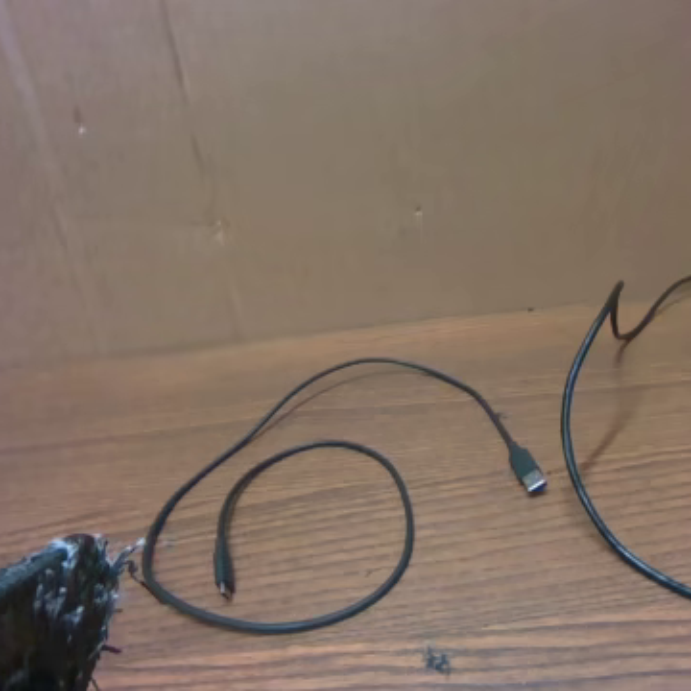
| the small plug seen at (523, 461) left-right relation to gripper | right |
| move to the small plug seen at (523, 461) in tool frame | right by 2.3 inches, then down by 6.5 inches, then forward by 10.2 inches |
